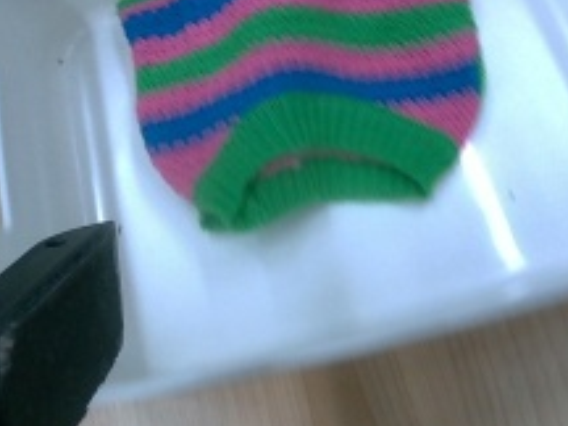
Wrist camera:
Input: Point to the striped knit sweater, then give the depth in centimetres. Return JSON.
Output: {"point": [311, 53], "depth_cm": 23}
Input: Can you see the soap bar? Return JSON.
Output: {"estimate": false}
